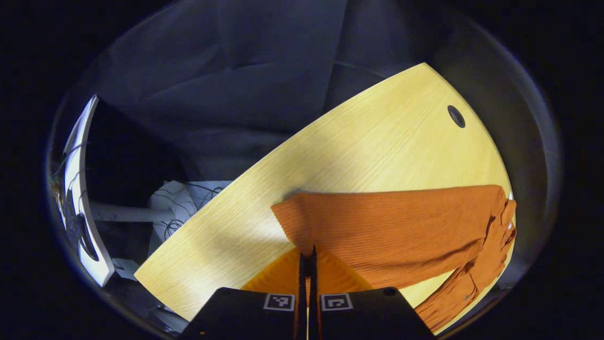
Distance from the spot at (417, 177) to the spot at (244, 209)?
[1] 0.317 m
[2] 0.166 m
2

Checking: how far is the spot at (275, 292) from my camera right now?
[1] 0.043 m
[2] 0.028 m
[3] 0.067 m
3

Could you estimate how far the spot at (382, 150) is from the camera?
[1] 0.145 m
[2] 0.079 m
1

How far does the spot at (417, 177) lie from the point of view of this shot?
[1] 0.144 m
[2] 0.267 m
1

what depth is the spot at (303, 137) at
[1] 0.142 m
[2] 0.253 m
[3] 0.453 m
1

Can you tell if the spot at (244, 209) is more than 0.3 m away from the camera?
[1] Yes
[2] No
2

Give me the range from the camera to the spot at (438, 176).
[1] 0.147 m
[2] 0.295 m
[3] 0.589 m
1

